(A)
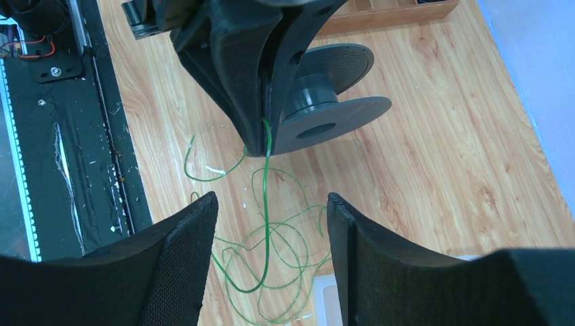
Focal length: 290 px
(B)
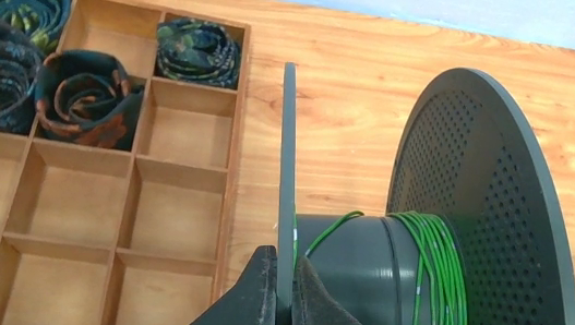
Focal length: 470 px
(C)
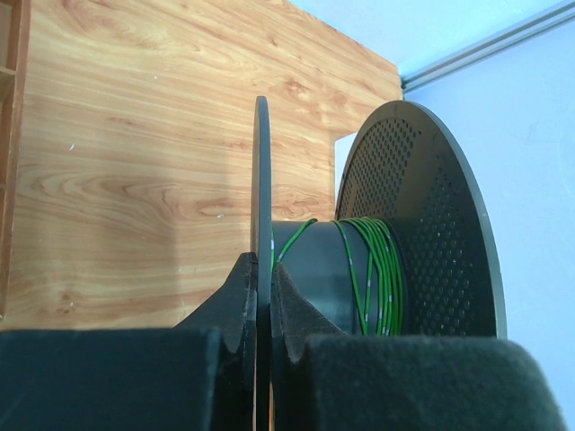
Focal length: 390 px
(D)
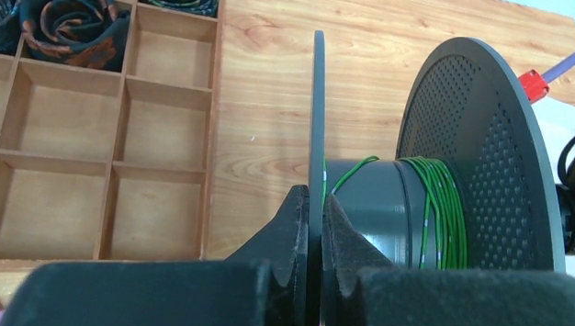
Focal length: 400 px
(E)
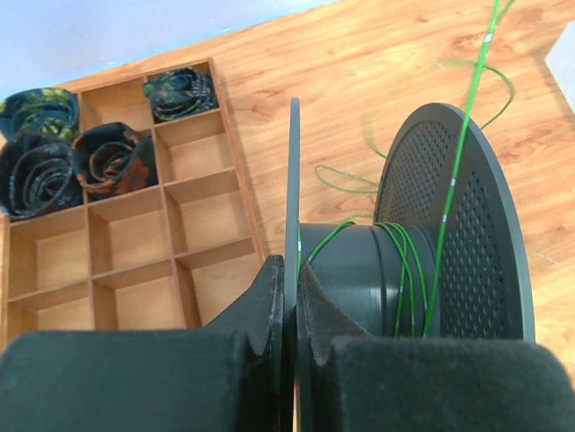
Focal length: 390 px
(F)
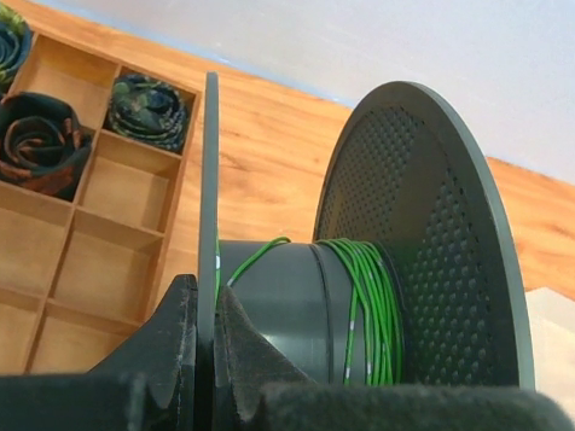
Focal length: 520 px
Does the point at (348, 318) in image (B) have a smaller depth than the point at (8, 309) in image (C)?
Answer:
Yes.
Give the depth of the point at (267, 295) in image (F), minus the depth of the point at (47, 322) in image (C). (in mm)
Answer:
-123 mm.
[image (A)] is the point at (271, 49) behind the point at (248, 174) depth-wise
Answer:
No.
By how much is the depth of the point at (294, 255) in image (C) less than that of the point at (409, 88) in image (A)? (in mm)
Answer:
367 mm.
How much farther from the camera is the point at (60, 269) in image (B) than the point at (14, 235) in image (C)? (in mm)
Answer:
106 mm.
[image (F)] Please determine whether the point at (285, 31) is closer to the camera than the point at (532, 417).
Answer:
No.
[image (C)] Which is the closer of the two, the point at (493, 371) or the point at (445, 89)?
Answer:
The point at (493, 371).
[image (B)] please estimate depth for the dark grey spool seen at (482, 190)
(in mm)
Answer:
145 mm.
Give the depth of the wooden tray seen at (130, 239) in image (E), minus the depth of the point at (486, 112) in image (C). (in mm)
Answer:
-369 mm.
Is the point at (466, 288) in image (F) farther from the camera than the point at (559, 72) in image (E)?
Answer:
No.
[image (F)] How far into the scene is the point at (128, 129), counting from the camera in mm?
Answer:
479 mm.
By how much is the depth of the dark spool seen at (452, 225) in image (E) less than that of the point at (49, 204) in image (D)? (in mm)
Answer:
226 mm.
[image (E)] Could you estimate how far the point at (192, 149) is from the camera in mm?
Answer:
496 mm.
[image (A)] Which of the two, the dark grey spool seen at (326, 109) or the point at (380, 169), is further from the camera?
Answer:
The point at (380, 169).
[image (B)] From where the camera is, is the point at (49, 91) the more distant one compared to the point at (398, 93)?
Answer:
No.
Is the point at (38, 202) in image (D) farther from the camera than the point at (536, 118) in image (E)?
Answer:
No.
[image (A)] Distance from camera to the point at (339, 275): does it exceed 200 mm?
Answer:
No.
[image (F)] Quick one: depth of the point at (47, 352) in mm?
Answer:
409 mm.
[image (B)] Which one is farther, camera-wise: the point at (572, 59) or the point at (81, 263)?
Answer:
The point at (572, 59).
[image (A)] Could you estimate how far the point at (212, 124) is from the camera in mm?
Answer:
472 mm.
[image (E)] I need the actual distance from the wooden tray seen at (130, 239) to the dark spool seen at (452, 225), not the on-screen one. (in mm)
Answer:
391 mm.
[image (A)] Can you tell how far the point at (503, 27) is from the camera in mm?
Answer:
562 mm.
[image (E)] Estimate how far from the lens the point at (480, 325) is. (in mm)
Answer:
123 mm.
